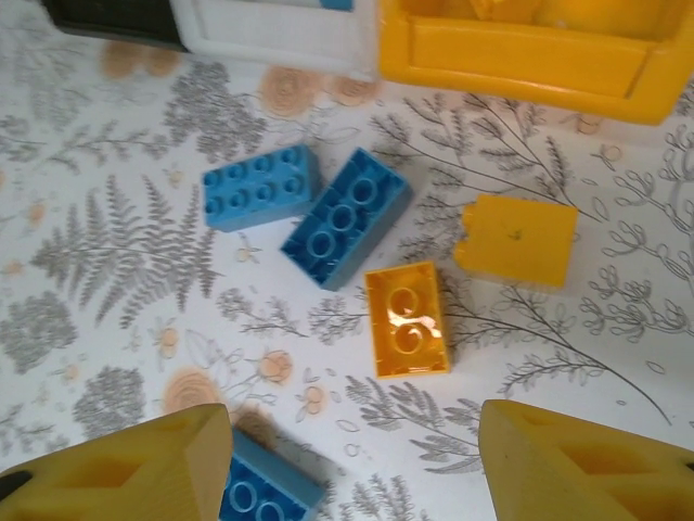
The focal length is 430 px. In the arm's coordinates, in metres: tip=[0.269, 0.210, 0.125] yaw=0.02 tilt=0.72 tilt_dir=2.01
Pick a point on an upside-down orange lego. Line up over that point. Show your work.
Upside-down orange lego: at (407, 317)
Spot straight below the gripper: (434, 382)
Offset right in the image ≈ -0.007 m
Offset up in the image ≈ 0.029 m
Image right, in the arm's axes = (cos(yaw), sin(yaw)) = (cos(0.02), sin(0.02)) = (1.000, 0.020)
Image up, in the arm's axes = (-sin(yaw), cos(yaw)) = (-0.020, 1.000)
Move = offset right × image right + offset up × image up = -0.007 × (1.000, 0.020) + 0.029 × (-0.020, 1.000) = (-0.008, 0.029) m
Goal = tip + move = (0.269, 0.210) + (-0.008, 0.029) = (0.261, 0.239) m
Length of the move = √((-0.008)² + 0.029²) = 0.030 m
Already lined up (within 0.02 m)? 0.030 ≥ 0.02, so no
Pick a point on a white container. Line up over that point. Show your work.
White container: at (277, 33)
Spot straight below the gripper: (434, 382)
Offset right in the image ≈ -0.062 m
Offset up in the image ≈ 0.171 m
Image right, in the arm's axes = (cos(yaw), sin(yaw)) = (cos(0.02), sin(0.02)) = (1.000, 0.020)
Image up, in the arm's axes = (-sin(yaw), cos(yaw)) = (-0.020, 1.000)
Move = offset right × image right + offset up × image up = -0.062 × (1.000, 0.020) + 0.171 × (-0.020, 1.000) = (-0.065, 0.170) m
Goal = tip + move = (0.269, 0.210) + (-0.065, 0.170) = (0.204, 0.380) m
Length of the move = √((-0.065)² + 0.170²) = 0.182 m
Already lined up (within 0.02 m)? 0.182 ≥ 0.02, so no
